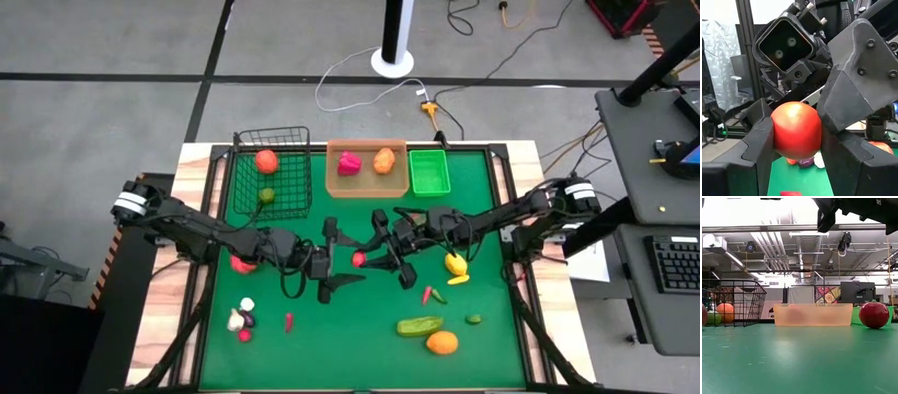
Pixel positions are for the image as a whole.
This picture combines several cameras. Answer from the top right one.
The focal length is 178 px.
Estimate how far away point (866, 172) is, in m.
0.060
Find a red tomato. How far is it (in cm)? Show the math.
Position in the image: (795, 129)
Edge pixels: (793, 101), (801, 162)
Apparent size = √((801 - 793)² + (162 - 101)²) = 62 px
Real size ≈ 3.3 cm
Depth = focal length × real size / apparent size = 178 × 3.3 / 62 = 9.5 cm
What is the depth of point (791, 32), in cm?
16.3
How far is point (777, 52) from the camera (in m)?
0.173
